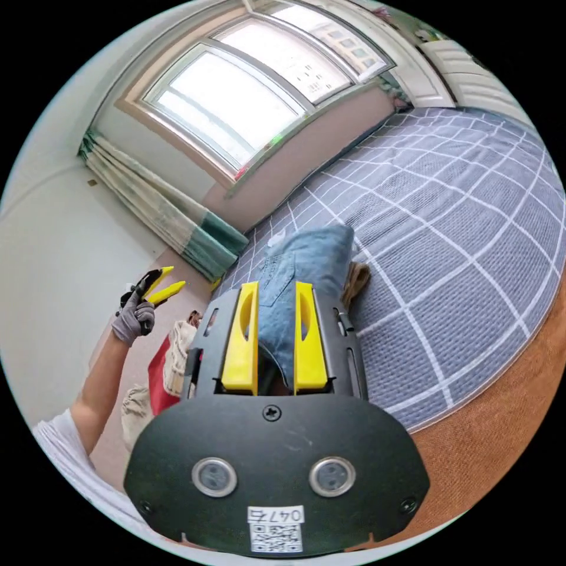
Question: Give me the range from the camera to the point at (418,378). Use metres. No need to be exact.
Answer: 0.21 metres.

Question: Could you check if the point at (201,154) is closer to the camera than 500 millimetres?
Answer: Nope.

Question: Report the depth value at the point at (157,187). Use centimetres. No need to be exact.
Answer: 97 centimetres.

